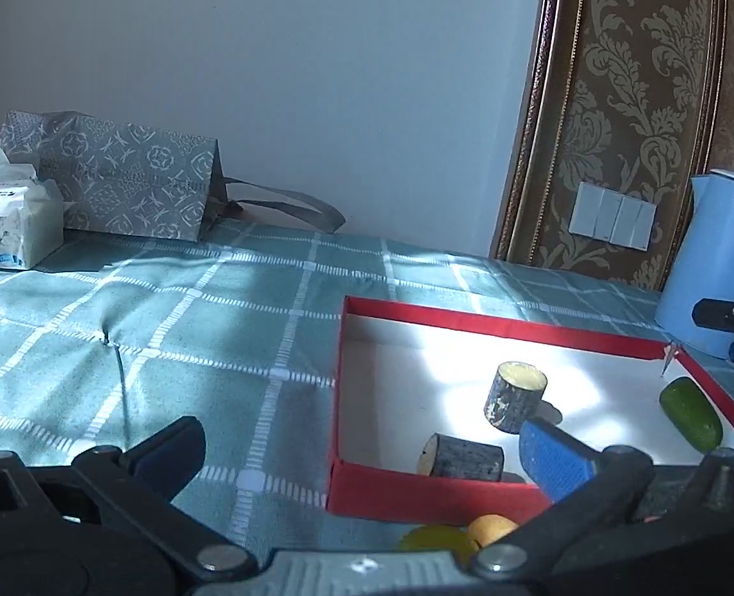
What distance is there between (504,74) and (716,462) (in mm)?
757

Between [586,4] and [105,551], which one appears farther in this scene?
[586,4]

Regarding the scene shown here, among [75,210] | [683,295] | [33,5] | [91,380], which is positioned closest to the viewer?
[91,380]

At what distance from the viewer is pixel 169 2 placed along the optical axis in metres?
0.649

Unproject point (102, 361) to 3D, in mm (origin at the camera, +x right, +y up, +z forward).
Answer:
(-168, -40, 270)

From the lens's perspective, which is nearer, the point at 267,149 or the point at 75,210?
the point at 75,210

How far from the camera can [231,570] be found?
5.8 centimetres

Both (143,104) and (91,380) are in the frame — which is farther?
(143,104)

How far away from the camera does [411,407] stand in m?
0.290

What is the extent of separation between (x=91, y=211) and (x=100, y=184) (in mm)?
33

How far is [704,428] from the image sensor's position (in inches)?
10.81

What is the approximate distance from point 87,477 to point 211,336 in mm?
262

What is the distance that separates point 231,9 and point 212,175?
1.267 ft

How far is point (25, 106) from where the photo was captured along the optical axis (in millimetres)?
681

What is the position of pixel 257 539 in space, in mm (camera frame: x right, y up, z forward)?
(-45, -99, 175)

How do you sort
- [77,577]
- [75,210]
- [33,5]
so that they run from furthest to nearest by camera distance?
[33,5] → [75,210] → [77,577]

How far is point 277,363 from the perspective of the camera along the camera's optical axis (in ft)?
1.030

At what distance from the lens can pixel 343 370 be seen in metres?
0.316

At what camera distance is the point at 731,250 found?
1.527 ft

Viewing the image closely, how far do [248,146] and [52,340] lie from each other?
0.548 meters

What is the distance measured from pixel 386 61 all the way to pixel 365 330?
20.92 inches

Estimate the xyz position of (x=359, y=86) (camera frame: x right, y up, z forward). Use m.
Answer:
(-0.011, 0.340, 0.716)

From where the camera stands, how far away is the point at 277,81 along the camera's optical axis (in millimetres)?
711
